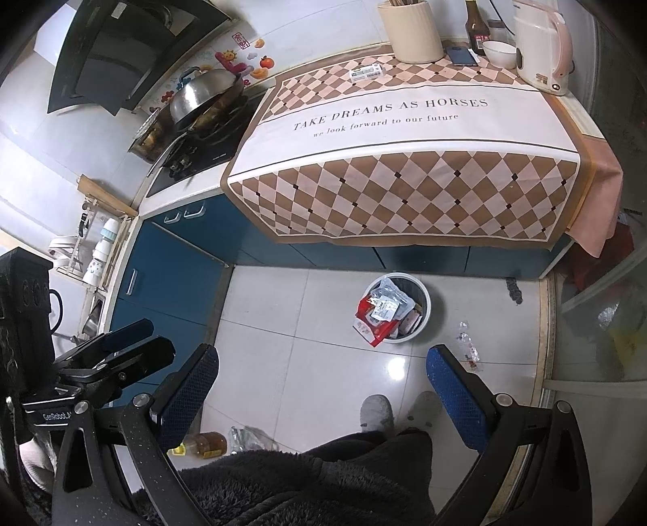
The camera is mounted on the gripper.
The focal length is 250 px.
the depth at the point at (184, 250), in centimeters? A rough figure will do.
Roughly 121 cm from the viewpoint.
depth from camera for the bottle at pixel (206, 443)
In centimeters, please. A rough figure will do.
Around 104 cm.
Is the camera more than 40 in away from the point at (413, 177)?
Nope
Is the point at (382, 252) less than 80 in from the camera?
Yep
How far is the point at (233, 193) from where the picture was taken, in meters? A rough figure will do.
Estimated at 0.65 m.
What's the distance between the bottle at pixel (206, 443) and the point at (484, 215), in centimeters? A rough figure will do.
Just about 159 cm.
